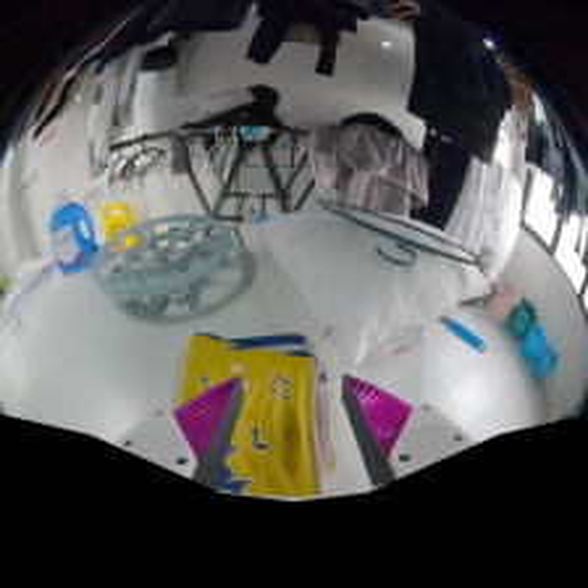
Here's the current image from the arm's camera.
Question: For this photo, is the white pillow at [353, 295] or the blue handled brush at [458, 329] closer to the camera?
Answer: The white pillow is nearer the lens.

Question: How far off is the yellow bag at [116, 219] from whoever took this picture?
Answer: 113.9cm from the camera.

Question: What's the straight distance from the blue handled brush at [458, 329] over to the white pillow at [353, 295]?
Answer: Close to 31.4cm.

